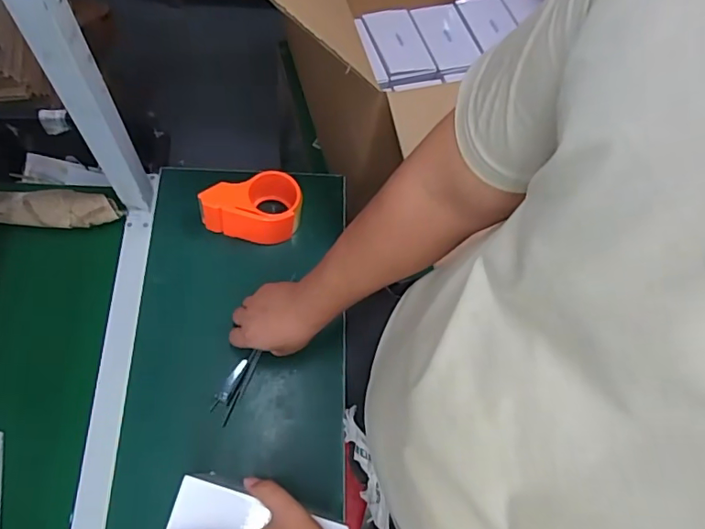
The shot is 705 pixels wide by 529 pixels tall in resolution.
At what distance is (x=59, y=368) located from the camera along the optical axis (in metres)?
0.877

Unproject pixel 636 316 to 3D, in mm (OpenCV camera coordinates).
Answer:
(124, 23, 245)

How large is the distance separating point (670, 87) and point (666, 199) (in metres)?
0.042

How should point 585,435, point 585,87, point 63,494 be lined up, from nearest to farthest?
point 585,87
point 585,435
point 63,494

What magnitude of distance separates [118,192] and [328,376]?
41.4 cm

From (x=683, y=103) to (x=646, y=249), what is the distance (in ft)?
0.190

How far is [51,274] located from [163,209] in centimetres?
27.9

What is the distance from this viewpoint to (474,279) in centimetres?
36.1

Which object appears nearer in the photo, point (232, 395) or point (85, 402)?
point (232, 395)

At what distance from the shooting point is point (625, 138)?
0.744ft

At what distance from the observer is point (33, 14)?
434 mm

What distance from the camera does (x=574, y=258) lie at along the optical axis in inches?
10.39

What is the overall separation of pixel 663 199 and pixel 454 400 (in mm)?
179

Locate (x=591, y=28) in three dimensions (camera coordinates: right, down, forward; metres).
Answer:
(0.102, -0.102, 0.240)

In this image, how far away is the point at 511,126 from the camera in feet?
1.104

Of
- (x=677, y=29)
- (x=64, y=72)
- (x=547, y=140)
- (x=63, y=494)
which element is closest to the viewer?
(x=677, y=29)

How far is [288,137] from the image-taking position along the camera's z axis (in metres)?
1.683

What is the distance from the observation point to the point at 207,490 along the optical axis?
1.552 feet

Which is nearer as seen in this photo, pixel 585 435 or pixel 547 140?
pixel 585 435

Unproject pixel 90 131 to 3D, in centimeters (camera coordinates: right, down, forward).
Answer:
(-32.0, -16.2, 59.7)

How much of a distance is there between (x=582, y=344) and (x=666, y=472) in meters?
0.065

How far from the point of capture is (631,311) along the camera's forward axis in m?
0.247

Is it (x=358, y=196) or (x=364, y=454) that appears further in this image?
(x=358, y=196)
